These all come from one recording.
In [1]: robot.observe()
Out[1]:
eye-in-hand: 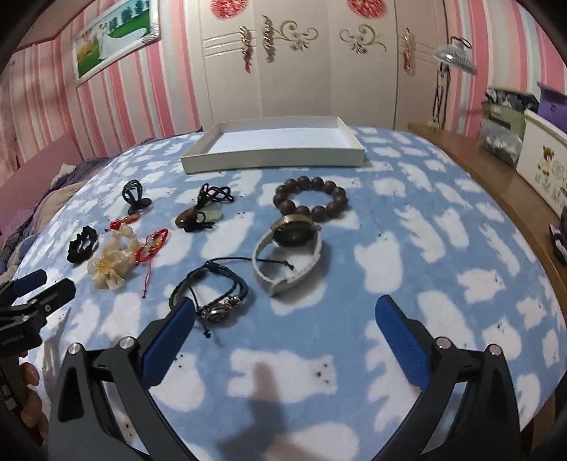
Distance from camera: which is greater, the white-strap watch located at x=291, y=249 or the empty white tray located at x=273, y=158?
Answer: the empty white tray
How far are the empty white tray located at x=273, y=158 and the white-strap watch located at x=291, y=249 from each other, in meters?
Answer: 0.197 metres
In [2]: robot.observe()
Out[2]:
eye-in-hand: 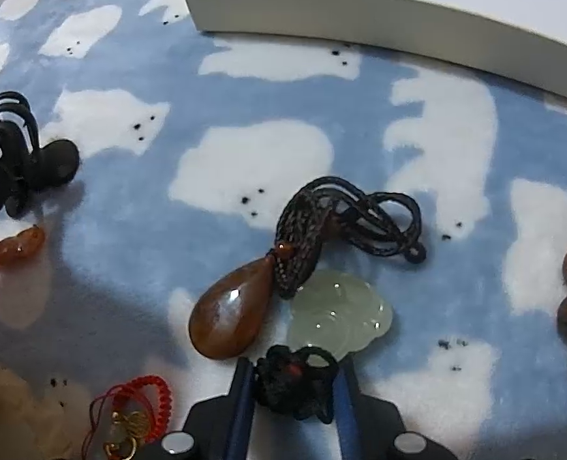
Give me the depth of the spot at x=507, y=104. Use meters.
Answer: 0.162 metres
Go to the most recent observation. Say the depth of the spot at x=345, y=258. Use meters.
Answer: 0.140 metres
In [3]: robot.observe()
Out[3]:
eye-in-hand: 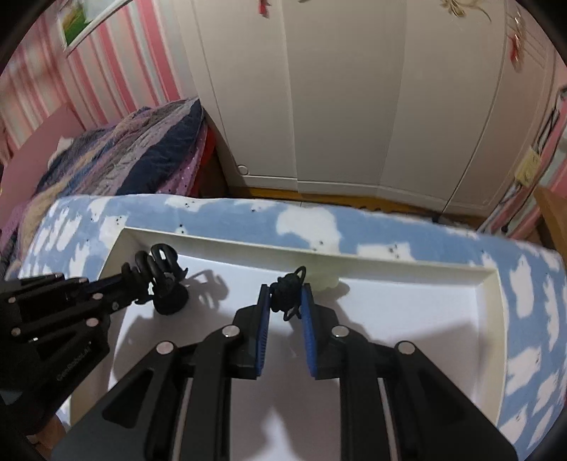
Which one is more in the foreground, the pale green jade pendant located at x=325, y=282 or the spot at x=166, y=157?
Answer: the pale green jade pendant located at x=325, y=282
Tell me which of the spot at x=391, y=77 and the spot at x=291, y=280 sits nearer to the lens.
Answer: the spot at x=291, y=280
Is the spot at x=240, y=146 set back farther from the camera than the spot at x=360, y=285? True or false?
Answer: true
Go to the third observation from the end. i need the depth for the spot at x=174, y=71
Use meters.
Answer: 1.375 metres
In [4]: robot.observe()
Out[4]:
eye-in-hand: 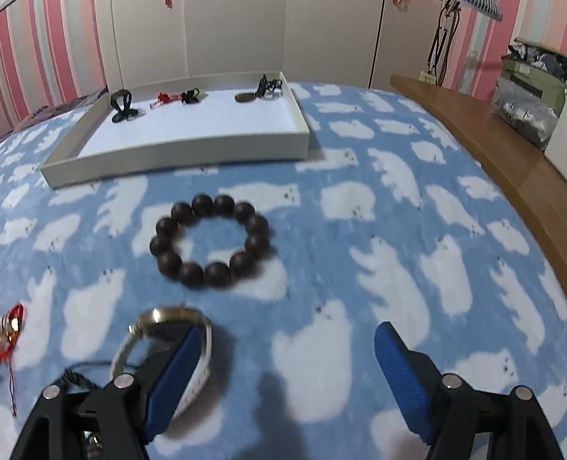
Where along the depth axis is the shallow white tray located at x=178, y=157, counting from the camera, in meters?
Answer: 0.274 metres
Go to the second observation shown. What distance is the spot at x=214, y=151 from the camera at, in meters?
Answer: 0.163 metres
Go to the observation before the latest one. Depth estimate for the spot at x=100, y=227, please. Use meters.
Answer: 0.214 metres
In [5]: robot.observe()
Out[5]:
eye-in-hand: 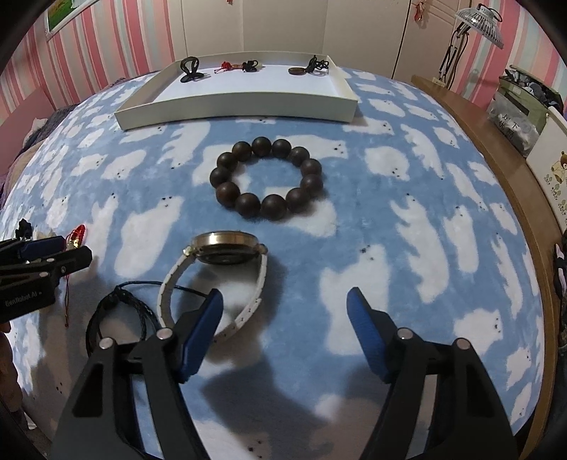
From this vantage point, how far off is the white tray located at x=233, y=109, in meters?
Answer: 0.230 metres
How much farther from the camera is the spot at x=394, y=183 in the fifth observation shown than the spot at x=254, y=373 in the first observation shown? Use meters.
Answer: 0.060 metres
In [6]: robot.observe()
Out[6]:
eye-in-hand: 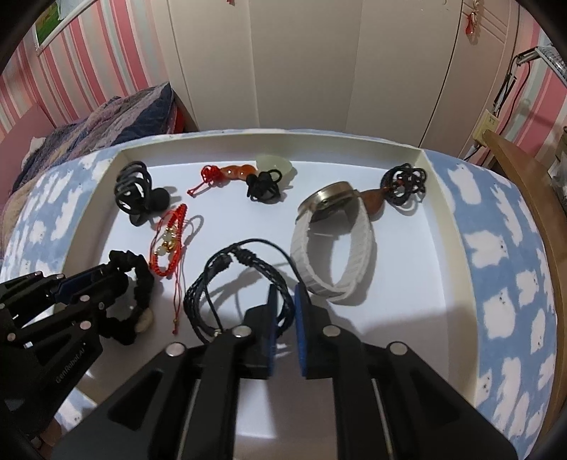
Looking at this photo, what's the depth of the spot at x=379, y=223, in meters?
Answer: 0.173 metres
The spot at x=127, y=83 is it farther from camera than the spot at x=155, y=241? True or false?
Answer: true
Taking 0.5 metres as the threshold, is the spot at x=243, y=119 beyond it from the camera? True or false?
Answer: true
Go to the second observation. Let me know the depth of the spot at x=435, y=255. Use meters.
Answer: 0.137 metres
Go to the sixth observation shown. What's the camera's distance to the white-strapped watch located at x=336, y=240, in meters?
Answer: 0.166 metres
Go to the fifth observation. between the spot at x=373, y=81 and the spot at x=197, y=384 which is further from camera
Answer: the spot at x=373, y=81
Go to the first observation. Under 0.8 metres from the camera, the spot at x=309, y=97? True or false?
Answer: false
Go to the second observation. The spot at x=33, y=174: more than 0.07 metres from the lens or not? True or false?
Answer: true
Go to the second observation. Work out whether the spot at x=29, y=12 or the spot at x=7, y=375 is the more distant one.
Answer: the spot at x=29, y=12
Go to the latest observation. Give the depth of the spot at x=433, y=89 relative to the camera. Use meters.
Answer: 0.620 metres
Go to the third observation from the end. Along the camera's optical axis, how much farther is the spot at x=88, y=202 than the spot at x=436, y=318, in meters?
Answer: 0.066 metres
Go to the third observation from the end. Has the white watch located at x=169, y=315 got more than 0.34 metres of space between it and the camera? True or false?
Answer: false
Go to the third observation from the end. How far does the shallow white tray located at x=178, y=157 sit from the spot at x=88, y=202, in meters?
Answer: 0.113 metres
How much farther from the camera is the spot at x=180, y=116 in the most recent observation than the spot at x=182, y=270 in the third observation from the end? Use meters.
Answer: 0.652 metres
